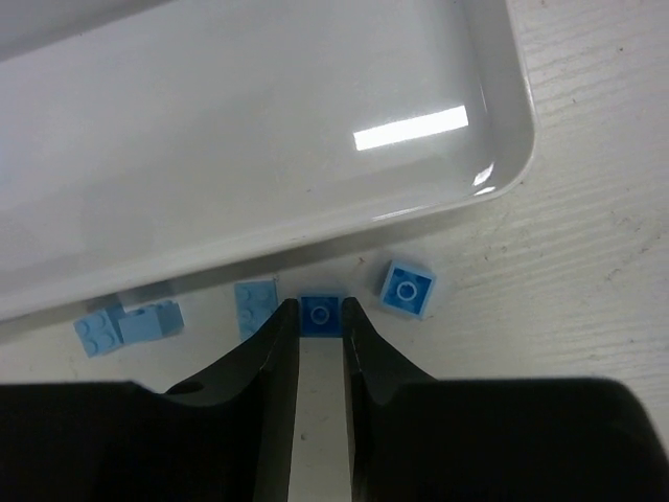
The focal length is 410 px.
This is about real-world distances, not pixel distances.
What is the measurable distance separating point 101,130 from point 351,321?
12.1 centimetres

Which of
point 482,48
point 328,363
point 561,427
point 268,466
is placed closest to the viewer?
point 561,427

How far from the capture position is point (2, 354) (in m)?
0.177

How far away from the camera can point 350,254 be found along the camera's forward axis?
0.151m

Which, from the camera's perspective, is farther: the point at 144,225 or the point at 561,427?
the point at 144,225

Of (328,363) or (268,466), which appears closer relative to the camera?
(268,466)

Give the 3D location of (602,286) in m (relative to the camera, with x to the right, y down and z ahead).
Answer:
(0.091, 0.011, 0.140)

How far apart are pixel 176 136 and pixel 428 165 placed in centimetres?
9.2

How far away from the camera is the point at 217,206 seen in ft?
0.502

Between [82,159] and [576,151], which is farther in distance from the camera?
[82,159]

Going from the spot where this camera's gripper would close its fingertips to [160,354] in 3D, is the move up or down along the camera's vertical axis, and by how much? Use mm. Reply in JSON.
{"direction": "down", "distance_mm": 21}

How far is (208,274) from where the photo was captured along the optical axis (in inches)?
6.28

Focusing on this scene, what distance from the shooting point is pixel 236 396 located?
6.4 cm

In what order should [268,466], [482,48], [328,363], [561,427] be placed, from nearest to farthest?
[561,427]
[268,466]
[482,48]
[328,363]

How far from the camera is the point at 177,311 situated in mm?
161

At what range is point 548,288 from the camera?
0.467ft

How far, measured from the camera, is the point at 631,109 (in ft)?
0.436

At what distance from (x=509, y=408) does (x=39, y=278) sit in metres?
0.190

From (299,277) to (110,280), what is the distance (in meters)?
0.076

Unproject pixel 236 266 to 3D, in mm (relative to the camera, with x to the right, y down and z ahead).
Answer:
(-38, 5, 157)

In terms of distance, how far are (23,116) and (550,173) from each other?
0.197m

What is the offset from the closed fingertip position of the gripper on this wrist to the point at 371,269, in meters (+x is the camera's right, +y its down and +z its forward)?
(0.018, -0.014, 0.001)

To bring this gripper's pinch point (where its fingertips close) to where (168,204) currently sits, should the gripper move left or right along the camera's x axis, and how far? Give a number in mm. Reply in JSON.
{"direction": "left", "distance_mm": 58}

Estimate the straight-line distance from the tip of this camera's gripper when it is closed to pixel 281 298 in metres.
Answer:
0.017

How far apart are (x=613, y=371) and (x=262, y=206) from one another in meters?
0.137

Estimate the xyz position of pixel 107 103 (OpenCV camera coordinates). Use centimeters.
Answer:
(-8.7, -5.7, 15.4)

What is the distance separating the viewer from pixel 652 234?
0.136m
